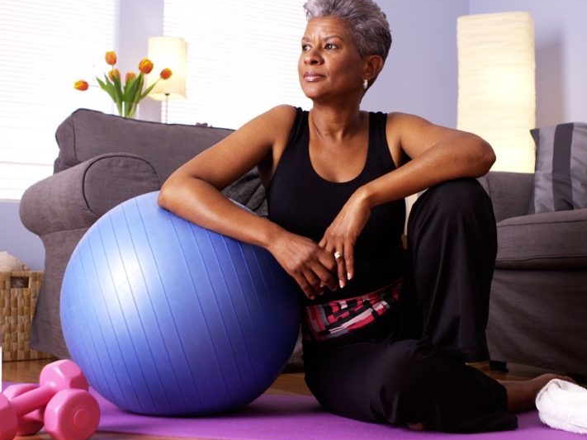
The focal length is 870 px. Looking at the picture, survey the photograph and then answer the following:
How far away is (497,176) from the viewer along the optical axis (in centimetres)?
334

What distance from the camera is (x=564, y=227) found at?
2682 millimetres

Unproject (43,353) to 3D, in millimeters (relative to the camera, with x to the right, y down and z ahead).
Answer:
(-1002, 536, 3551)

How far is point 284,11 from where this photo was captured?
5.47 m

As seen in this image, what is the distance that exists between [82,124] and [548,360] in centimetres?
176

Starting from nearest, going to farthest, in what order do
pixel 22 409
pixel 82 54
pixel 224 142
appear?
pixel 22 409 < pixel 224 142 < pixel 82 54

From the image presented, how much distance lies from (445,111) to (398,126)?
397 cm

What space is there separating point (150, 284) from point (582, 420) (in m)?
0.88

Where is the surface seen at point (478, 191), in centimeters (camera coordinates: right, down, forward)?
(38, -6, 179)

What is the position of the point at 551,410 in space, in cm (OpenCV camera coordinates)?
(52, 39, 174)

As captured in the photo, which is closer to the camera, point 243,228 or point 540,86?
point 243,228

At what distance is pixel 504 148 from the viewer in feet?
15.9

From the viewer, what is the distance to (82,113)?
3070mm

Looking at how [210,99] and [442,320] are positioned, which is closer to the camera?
[442,320]

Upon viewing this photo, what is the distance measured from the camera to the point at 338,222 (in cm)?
175

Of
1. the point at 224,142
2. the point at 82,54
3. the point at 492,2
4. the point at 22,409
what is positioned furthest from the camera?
the point at 492,2

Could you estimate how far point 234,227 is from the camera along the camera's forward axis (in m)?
1.76

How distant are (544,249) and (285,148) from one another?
3.70ft

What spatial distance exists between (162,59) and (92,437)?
10.5 ft

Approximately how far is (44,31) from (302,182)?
3280mm

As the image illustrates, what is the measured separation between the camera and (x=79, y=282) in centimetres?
182

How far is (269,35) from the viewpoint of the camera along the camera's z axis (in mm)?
5420
